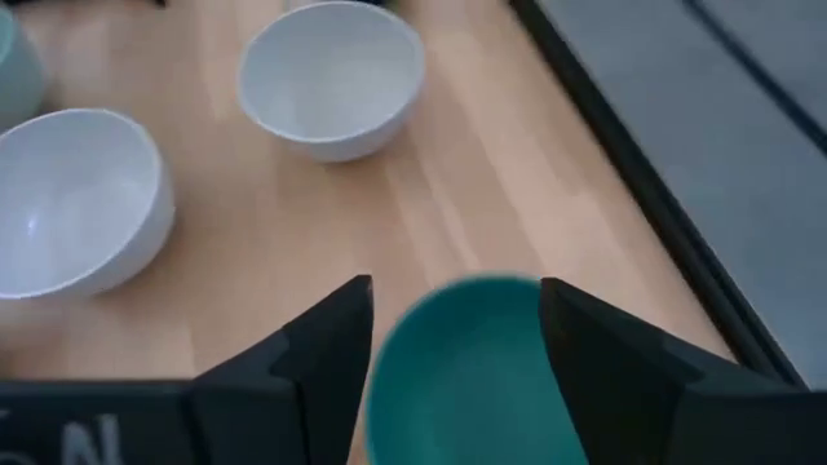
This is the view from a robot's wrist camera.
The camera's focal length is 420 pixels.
The dark green bowl near <460, 375> — how much sideways and how much up or down to line up? Roughly is fine. -> Right 2 cm; down 14 cm.
Distance the end effector must still advance to come level with the dark green bowl near <460, 375>? Roughly is fine. -> Roughly 14 cm.
